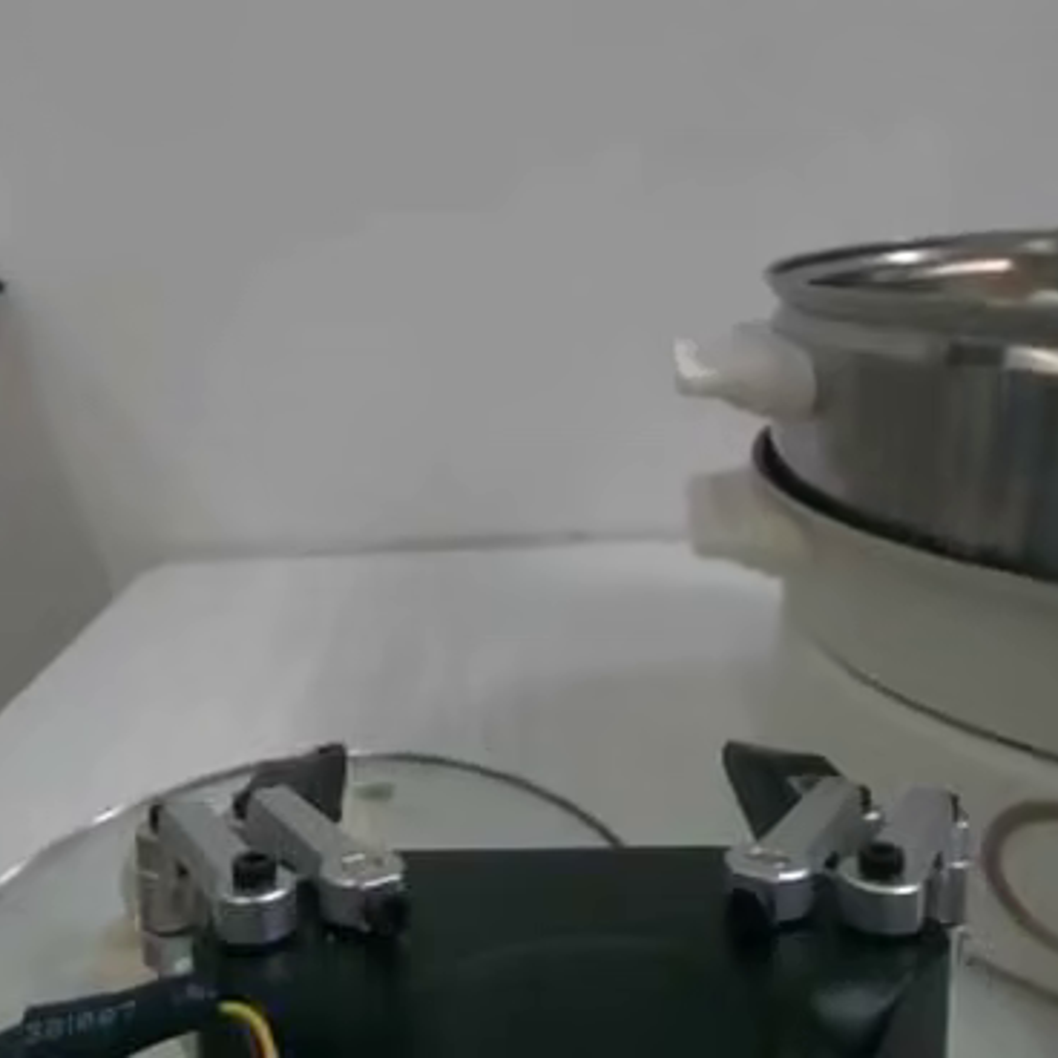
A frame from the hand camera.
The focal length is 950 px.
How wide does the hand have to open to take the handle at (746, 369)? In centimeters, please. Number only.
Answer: 4.7
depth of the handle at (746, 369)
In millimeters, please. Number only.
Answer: 326
